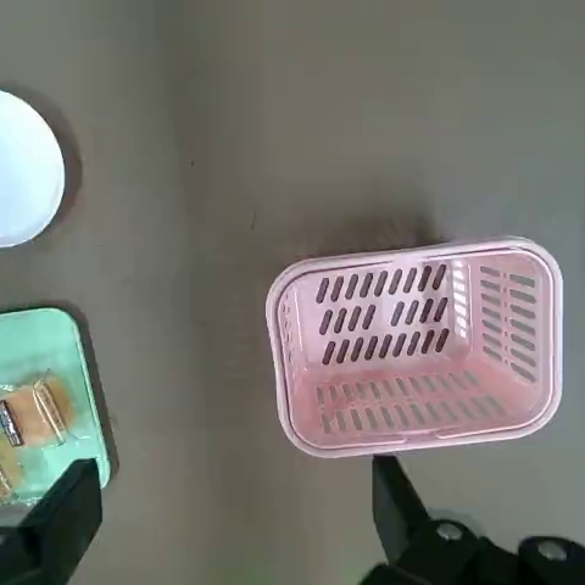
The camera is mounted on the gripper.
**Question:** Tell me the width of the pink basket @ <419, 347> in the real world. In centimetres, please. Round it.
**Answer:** The pink basket @ <419, 347>: about 27cm.

